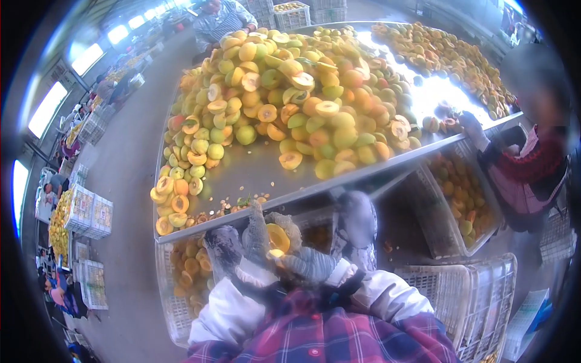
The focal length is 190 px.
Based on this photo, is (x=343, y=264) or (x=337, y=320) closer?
(x=337, y=320)

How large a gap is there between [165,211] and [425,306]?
724 mm

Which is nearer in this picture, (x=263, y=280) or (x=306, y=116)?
(x=263, y=280)

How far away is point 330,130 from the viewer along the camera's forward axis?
0.475m

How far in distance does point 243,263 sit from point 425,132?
2.204ft

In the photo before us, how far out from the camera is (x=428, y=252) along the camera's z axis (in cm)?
73.8

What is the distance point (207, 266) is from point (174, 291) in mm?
255

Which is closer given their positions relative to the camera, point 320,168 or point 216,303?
point 216,303

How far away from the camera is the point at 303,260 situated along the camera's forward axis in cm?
31.1

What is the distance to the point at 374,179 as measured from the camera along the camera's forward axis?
0.580 metres

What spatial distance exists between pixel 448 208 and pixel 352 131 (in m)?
0.487

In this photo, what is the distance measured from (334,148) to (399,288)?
0.374m

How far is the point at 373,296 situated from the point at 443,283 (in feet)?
2.232

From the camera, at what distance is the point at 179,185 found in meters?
0.531

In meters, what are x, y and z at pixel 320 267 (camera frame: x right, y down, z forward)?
(0.039, 0.143, 0.310)

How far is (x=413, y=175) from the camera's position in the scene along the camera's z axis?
724 mm

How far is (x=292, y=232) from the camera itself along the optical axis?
12.46 inches

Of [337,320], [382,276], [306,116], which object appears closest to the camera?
[337,320]

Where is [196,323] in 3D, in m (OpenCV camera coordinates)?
(-0.183, 0.243, 0.227)

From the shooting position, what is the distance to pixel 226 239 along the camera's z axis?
0.525 m

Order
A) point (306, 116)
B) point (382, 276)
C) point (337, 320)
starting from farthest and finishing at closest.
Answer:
point (306, 116) → point (382, 276) → point (337, 320)

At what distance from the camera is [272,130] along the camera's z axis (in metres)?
0.526

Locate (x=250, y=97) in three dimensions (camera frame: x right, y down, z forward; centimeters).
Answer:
(-14.9, -27.4, 50.4)
